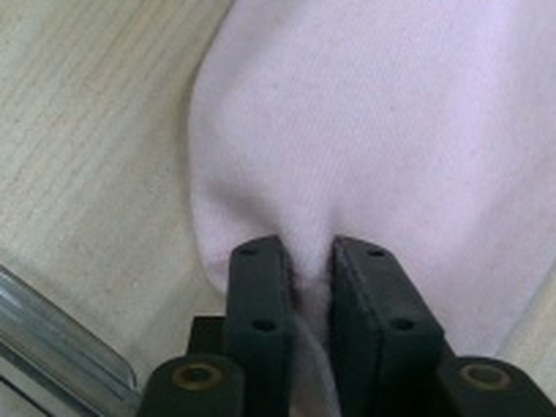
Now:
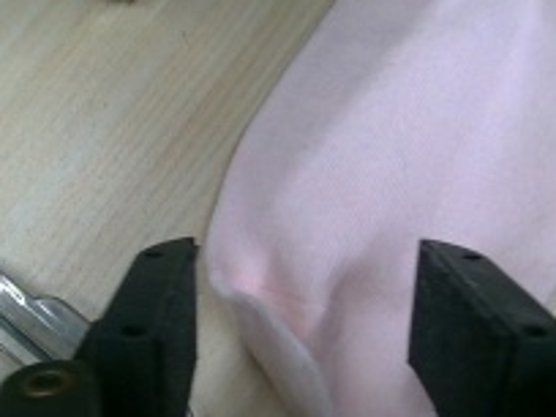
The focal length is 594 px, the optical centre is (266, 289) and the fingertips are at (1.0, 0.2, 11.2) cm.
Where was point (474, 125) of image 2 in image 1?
[465, 58]
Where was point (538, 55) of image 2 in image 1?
out of view
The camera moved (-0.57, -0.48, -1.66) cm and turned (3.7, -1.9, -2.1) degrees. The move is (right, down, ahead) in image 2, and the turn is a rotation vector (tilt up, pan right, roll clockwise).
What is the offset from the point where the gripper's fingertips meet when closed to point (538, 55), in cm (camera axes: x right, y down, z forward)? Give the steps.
In image 1: out of view, so can't triangulate
Estimated depth ≈ 14.4 cm
Right of the camera = (x - centre x) · depth / focal length = (538 - 266) · 14.4 / 594 = 6.6 cm
Down from the camera = (y - centre y) · depth / focal length = (55 - 289) · 14.4 / 594 = -5.7 cm
From the fingertips = (right, down, depth) - fingertips = (6.6, -5.7, 14.4) - (1.0, 0.2, 11.2) = (5.6, -5.9, 3.2) cm
Would the fingertips close on that exact spot? no
